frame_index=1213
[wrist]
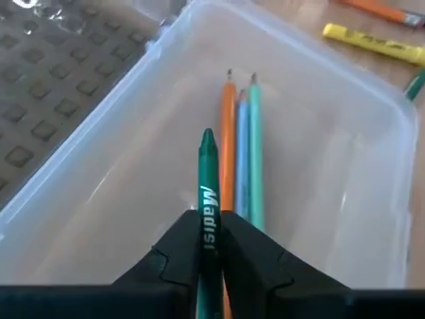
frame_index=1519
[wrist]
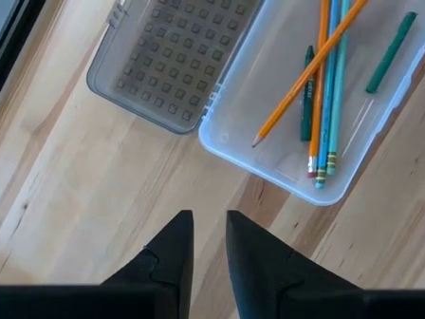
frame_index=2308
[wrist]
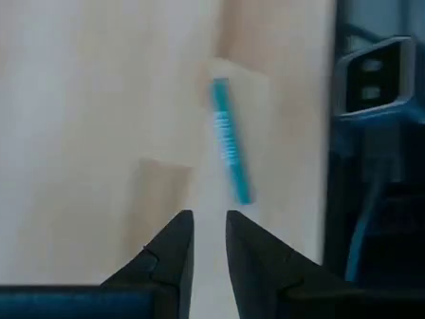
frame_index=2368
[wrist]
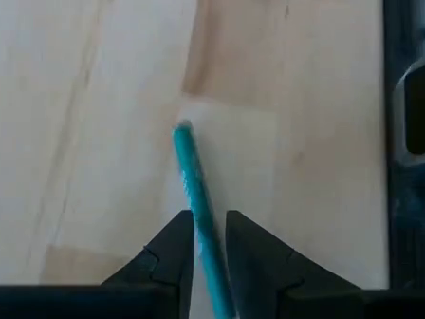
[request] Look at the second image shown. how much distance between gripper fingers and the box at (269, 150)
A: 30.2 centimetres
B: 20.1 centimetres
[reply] B
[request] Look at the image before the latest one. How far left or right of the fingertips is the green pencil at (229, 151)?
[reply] Right by 1.6 centimetres
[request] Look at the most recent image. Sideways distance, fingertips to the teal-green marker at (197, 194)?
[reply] Left by 0.5 centimetres
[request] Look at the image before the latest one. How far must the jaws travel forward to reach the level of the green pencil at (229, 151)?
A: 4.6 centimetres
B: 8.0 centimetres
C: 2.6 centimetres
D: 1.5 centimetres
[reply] B
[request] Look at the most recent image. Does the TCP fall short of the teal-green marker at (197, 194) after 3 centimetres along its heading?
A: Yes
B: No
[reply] B
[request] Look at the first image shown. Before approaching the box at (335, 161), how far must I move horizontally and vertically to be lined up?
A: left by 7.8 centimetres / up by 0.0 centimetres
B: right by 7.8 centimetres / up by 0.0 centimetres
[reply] B
